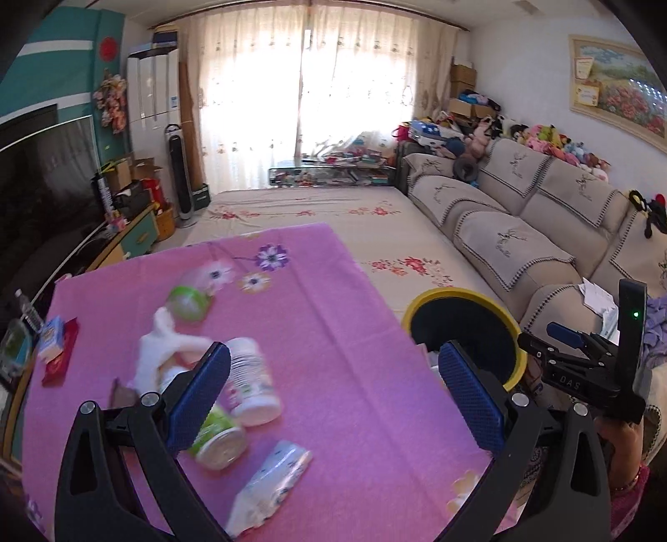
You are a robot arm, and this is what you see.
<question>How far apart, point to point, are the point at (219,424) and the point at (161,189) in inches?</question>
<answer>Roughly 92.1 inches</answer>
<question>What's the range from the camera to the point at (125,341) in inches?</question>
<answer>Roughly 10.2 inches</answer>
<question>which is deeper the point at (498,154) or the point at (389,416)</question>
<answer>The point at (498,154)</answer>
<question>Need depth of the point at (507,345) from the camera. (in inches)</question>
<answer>Roughly 14.4 inches</answer>
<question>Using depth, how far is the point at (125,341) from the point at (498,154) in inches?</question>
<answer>Roughly 94.9 inches</answer>
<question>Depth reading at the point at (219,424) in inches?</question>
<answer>Roughly 6.2 inches</answer>
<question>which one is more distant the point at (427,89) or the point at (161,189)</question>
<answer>The point at (427,89)</answer>
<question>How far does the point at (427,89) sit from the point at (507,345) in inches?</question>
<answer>Roughly 112.9 inches</answer>
